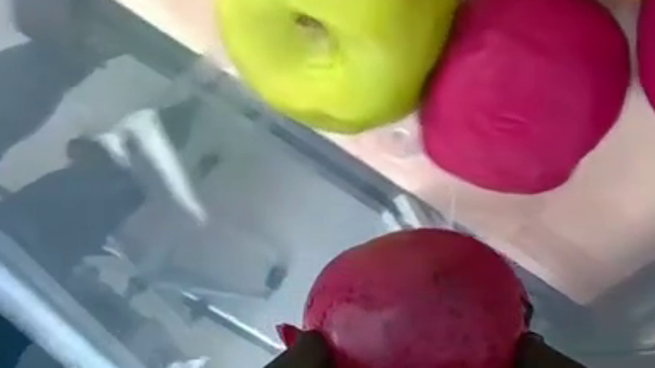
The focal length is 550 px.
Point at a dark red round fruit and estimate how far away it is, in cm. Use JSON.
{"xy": [413, 334], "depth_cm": 9.1}
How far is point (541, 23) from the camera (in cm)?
14.2
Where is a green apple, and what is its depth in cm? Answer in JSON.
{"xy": [328, 28], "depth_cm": 14.3}
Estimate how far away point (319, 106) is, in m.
0.161
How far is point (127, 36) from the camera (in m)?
0.241
